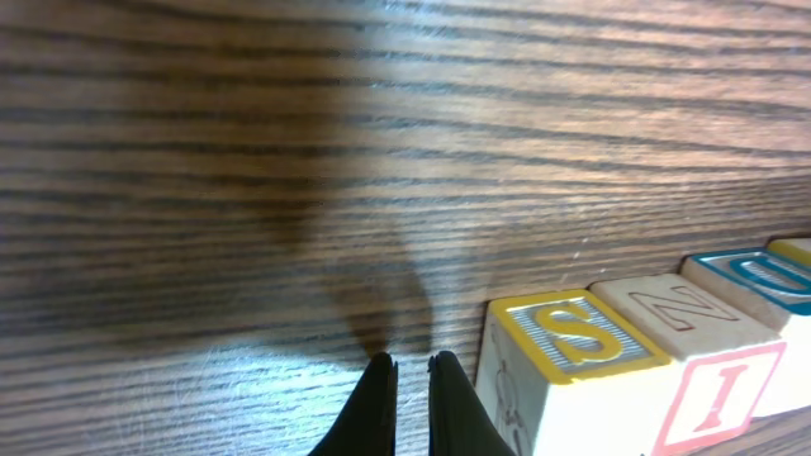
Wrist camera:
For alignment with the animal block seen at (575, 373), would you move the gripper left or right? right
